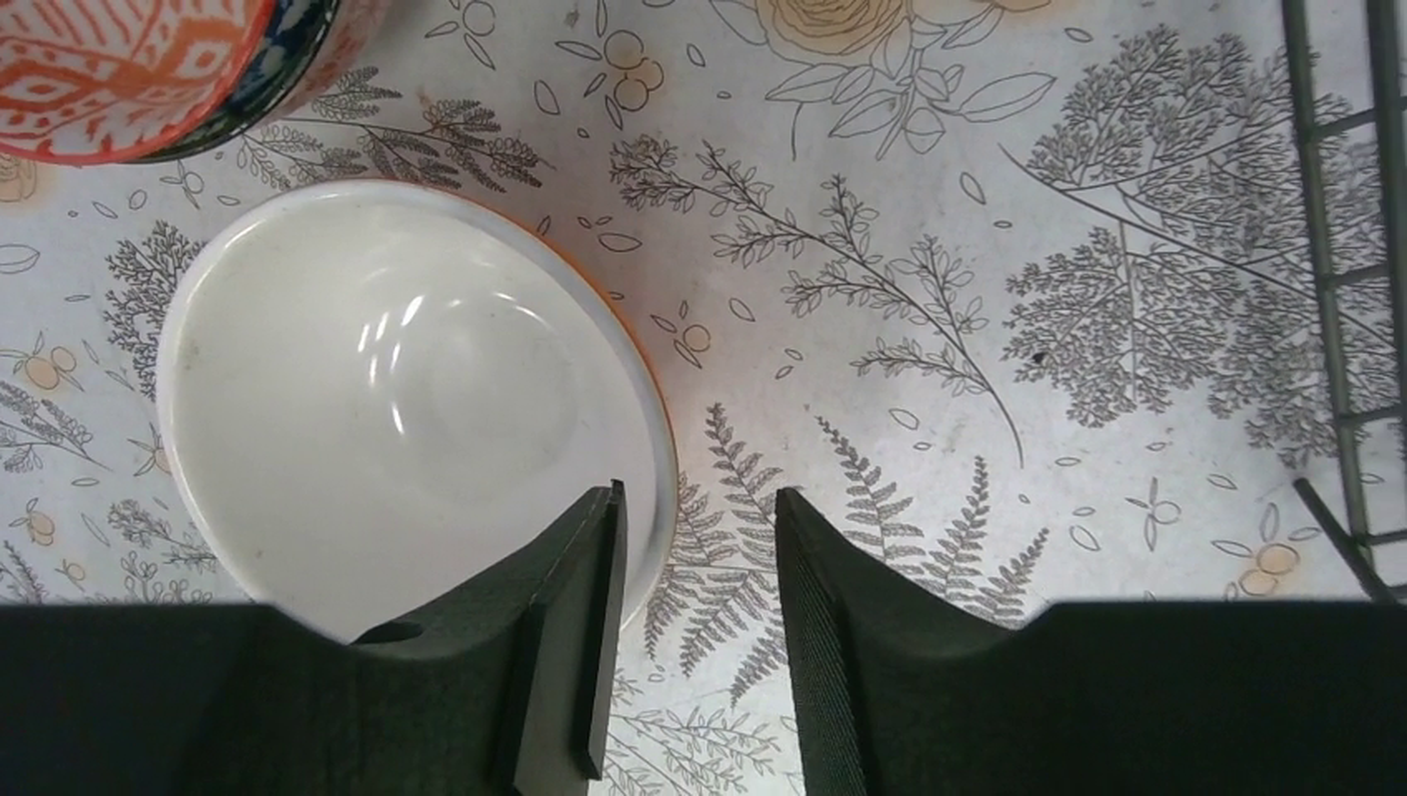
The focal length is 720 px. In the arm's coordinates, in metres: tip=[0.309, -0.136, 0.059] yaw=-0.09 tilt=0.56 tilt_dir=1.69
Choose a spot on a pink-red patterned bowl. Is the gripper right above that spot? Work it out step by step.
Pink-red patterned bowl: pixel (120, 67)
Going straight down, the gripper lands at: (723, 416)
Offset right in the picture ≈ -0.122 m
Offset up in the picture ≈ 0.084 m
Picture right, in the arm's axes = (cos(yaw), sin(yaw)) = (cos(-0.09), sin(-0.09)) = (0.996, -0.090)
Picture up, in the arm's axes = (-sin(yaw), cos(yaw)) = (0.090, 0.996)
Move = offset right × picture right + offset up × picture up = -0.122 × (0.996, -0.090) + 0.084 × (0.090, 0.996) = (-0.114, 0.095) m
Goal = tip + move = (0.309, -0.136) + (-0.114, 0.095) = (0.195, -0.041) m
Length of the move = √((-0.114)² + 0.095²) = 0.148 m
Lined up (within 0.02 m)? 0.148 ≥ 0.02, so no
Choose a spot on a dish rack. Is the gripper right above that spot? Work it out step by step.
Dish rack: pixel (1356, 539)
Going straight down, the gripper lands at: (723, 416)
Offset right in the picture ≈ 0.160 m
Offset up in the picture ≈ -0.022 m
Picture right, in the arm's axes = (cos(yaw), sin(yaw)) = (cos(-0.09), sin(-0.09)) = (0.996, -0.090)
Picture up, in the arm's axes = (-sin(yaw), cos(yaw)) = (0.090, 0.996)
Move = offset right × picture right + offset up × picture up = 0.160 × (0.996, -0.090) + (-0.022) × (0.090, 0.996) = (0.157, -0.036) m
Goal = tip + move = (0.309, -0.136) + (0.157, -0.036) = (0.466, -0.172) m
Length of the move = √(0.157² + (-0.036)²) = 0.161 m
Lined up (within 0.02 m)? 0.161 ≥ 0.02, so no
